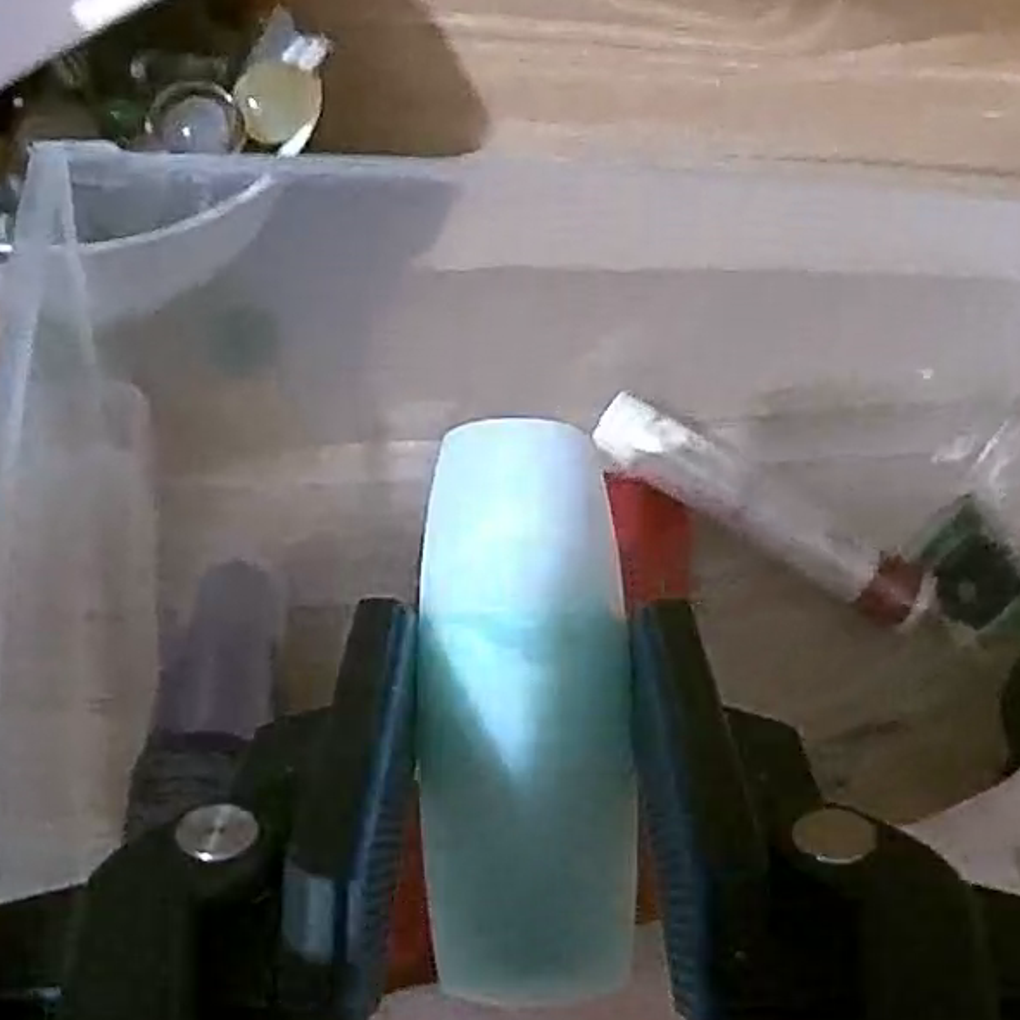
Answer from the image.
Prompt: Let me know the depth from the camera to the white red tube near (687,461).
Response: 22.9 centimeters.

